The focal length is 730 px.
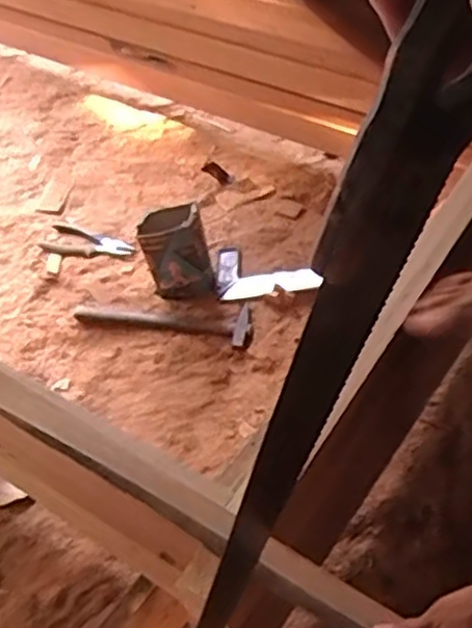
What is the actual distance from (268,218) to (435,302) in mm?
718

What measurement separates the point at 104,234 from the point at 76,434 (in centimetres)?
78.0

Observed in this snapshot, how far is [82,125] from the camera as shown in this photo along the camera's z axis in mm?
1644

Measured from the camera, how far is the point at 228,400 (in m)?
1.137

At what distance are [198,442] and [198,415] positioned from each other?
0.047 metres

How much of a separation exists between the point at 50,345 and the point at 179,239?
0.293 metres

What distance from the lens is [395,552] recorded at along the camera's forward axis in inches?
37.90

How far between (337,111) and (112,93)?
0.653 metres

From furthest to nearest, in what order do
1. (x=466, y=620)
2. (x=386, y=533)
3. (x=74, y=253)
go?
(x=74, y=253), (x=386, y=533), (x=466, y=620)

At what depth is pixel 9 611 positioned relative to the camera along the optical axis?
95.1 centimetres

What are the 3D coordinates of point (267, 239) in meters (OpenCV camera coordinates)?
(0.058, -0.136, 1.335)

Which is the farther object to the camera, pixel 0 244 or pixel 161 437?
pixel 0 244

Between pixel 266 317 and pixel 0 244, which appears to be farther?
pixel 0 244

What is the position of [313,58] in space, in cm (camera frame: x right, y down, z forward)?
(14.1, -46.5, 132.5)

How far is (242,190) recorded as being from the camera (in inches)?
56.53

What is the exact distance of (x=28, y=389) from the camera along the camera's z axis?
71.2cm

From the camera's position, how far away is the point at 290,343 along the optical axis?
3.922 ft

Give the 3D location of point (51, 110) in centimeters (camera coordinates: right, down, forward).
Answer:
(-41.8, -46.1, 168.0)

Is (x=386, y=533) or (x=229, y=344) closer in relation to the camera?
(x=386, y=533)

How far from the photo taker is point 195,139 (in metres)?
1.569

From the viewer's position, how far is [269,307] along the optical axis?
1218mm

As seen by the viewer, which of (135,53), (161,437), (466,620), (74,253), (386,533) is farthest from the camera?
(135,53)

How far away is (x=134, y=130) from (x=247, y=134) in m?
0.255
